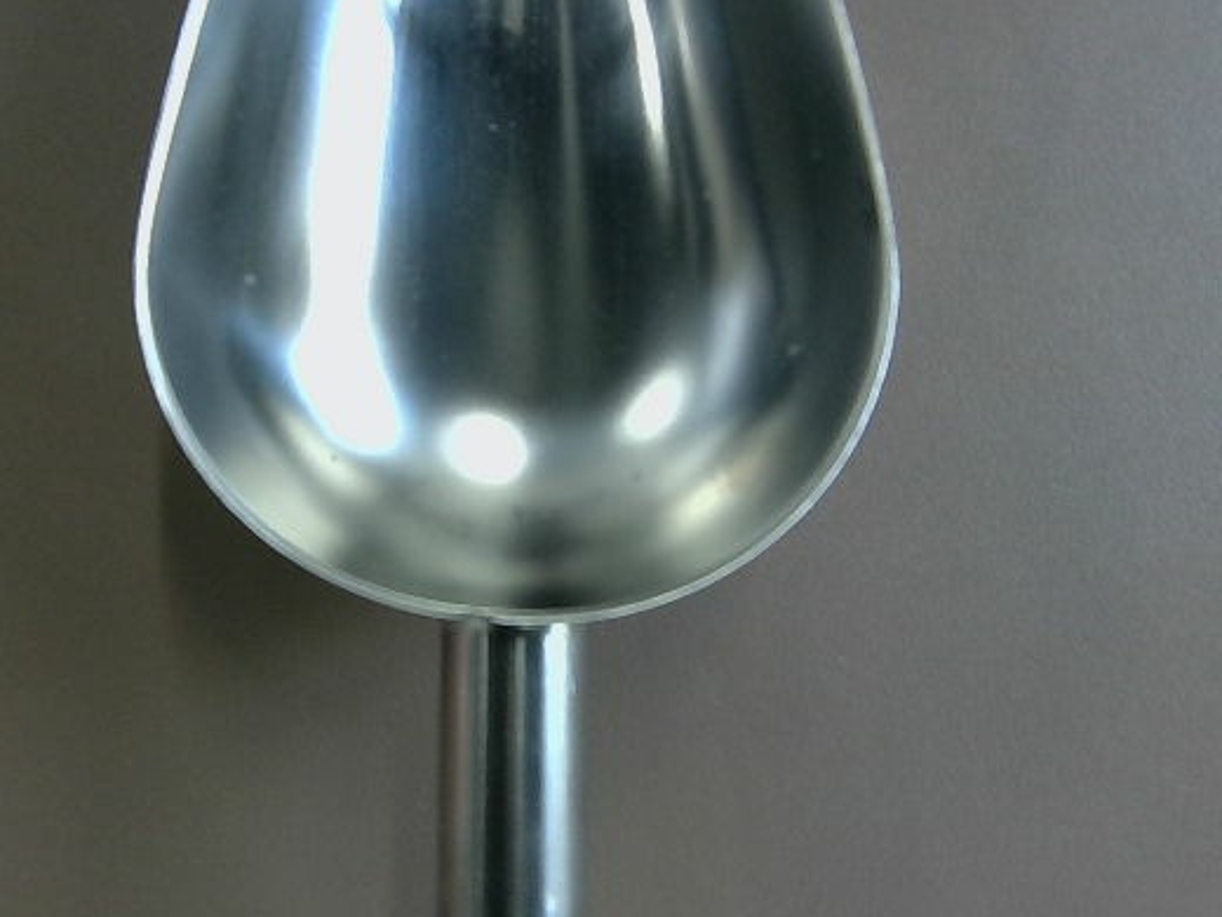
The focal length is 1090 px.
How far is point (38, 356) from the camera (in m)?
0.18
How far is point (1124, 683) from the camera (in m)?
0.18
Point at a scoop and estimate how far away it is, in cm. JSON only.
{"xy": [520, 264], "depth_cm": 16.8}
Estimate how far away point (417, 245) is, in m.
0.17
